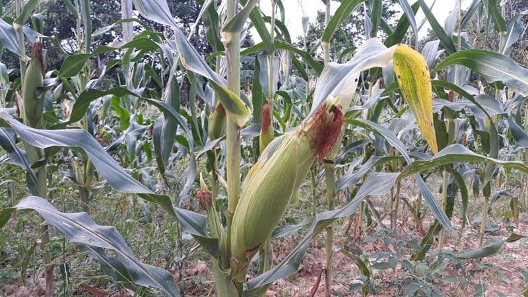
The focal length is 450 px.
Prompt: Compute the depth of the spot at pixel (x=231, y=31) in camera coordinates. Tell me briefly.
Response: 0.698 metres, roughly.

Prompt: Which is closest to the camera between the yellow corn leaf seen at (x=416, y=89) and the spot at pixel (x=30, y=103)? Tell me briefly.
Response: Looks like the yellow corn leaf seen at (x=416, y=89).

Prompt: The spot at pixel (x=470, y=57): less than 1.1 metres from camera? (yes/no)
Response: Yes.

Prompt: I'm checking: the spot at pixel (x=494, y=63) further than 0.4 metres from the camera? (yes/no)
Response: Yes.

